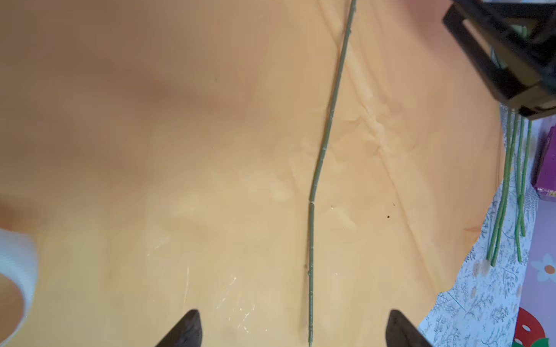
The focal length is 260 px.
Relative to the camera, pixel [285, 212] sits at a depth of 0.210 meters.
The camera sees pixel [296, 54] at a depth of 0.201 meters.
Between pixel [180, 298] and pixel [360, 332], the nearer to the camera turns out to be pixel [180, 298].
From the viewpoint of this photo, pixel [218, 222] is 0.183 meters away.
